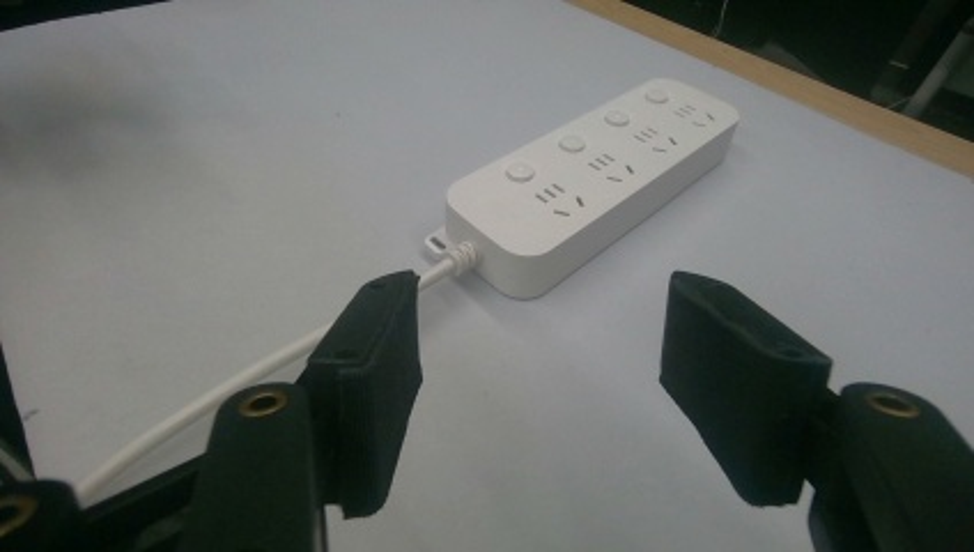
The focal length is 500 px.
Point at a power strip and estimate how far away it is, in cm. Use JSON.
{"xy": [552, 201], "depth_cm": 25.2}
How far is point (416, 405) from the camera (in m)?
0.209
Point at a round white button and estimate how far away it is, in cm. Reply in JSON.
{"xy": [518, 171], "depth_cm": 26.5}
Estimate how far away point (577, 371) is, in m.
0.224
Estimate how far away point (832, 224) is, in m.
0.299
